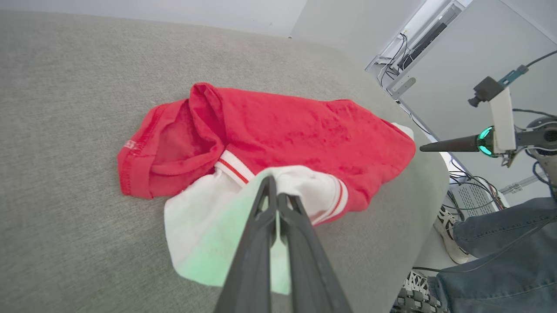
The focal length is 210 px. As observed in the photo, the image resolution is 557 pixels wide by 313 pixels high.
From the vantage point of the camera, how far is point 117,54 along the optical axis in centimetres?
22.5

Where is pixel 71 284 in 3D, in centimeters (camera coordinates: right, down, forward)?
(-11.8, 7.8, 11.5)

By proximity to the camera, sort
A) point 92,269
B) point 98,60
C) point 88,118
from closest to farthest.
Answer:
point 92,269 → point 88,118 → point 98,60

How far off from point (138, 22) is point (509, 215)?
3.544 feet

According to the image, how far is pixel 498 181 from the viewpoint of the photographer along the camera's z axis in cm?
112.3

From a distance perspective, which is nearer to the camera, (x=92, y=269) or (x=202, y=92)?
(x=92, y=269)

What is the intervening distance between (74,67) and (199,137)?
0.460ft

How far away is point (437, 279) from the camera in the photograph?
1.931 ft

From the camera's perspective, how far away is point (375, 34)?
1012 millimetres

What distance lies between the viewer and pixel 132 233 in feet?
0.461

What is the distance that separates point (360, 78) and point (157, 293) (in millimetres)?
483

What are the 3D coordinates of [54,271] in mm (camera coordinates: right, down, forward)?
(-128, 70, 114)

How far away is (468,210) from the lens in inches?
40.13

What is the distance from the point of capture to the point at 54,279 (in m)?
0.112

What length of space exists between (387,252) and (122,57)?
36.4cm

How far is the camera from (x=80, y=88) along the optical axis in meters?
0.184

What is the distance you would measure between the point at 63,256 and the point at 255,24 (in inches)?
23.64

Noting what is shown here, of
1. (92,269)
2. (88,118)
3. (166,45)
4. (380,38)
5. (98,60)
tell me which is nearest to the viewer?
(92,269)

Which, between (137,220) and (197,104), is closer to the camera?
(137,220)

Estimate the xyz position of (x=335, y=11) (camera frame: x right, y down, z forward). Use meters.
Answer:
(0.206, -0.491, 0.751)

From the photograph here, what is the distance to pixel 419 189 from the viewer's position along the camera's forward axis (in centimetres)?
33.3

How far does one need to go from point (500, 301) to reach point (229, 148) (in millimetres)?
727

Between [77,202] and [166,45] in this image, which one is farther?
[166,45]
